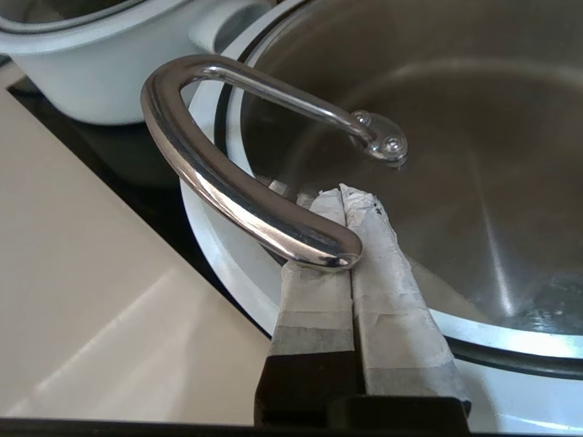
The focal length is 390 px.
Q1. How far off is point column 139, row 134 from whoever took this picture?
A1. approx. 45.8 centimeters

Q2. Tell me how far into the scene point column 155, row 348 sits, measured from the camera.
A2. approx. 29.2 centimeters

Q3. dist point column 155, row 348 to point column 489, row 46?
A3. approx. 37.3 centimeters

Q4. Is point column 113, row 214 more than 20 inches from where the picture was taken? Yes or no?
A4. no

